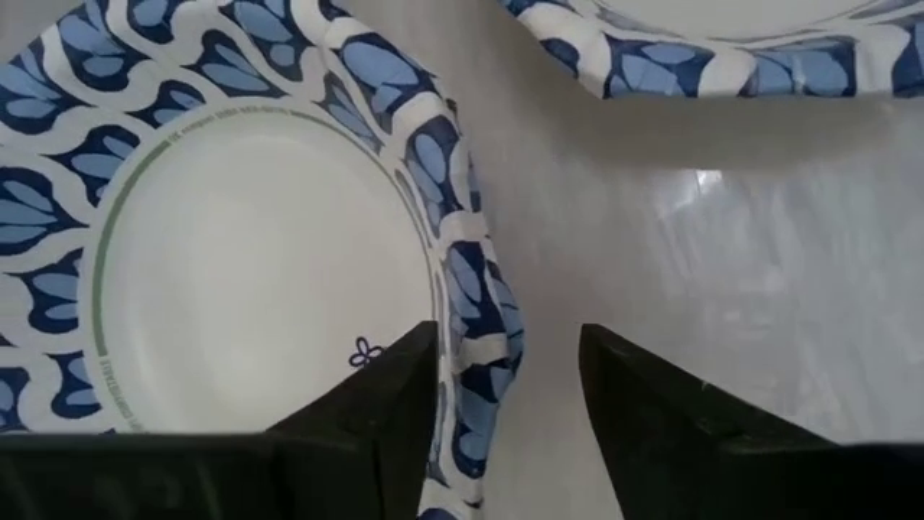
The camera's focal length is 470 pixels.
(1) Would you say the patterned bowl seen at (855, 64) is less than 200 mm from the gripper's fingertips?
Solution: yes
